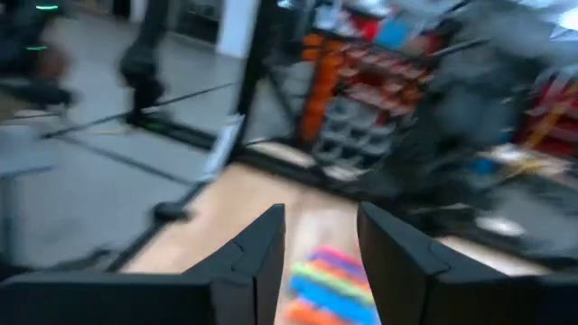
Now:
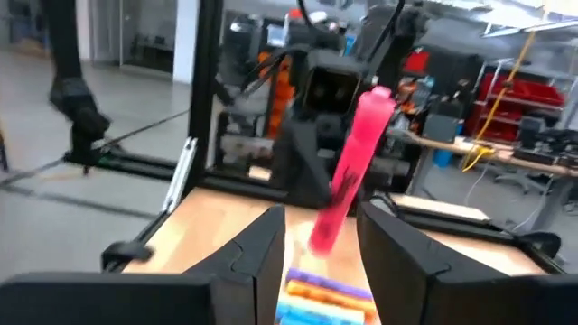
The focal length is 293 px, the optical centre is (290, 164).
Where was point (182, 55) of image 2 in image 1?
[230, 28]
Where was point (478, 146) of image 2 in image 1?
[522, 159]
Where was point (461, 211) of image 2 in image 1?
[495, 223]
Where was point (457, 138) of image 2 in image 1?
[501, 147]
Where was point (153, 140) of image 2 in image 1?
[195, 109]
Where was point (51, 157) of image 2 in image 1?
[103, 113]
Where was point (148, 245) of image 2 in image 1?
[188, 209]
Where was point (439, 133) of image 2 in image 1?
[483, 139]
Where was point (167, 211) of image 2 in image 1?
[206, 181]
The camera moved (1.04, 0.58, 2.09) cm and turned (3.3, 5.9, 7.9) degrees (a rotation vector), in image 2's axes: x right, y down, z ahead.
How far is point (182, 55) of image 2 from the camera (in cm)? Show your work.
In image 1: (230, 28)
Lens distortion: small
Without the rotation = (230, 28) rotated by (-3.3, -5.9, -7.9) degrees = (182, 56)
Shift in y = 56 − 55 = 1 px, too small to triangulate
Depth by eye ≈ 519.3 cm
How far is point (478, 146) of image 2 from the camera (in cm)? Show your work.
In image 1: (522, 159)
Lens distortion: small
Without the rotation = (522, 159) rotated by (-3.3, -5.9, -7.9) degrees = (475, 148)
Shift in x = 475 − 478 = -3 px, too small to triangulate
Depth by eye ≈ 219.0 cm
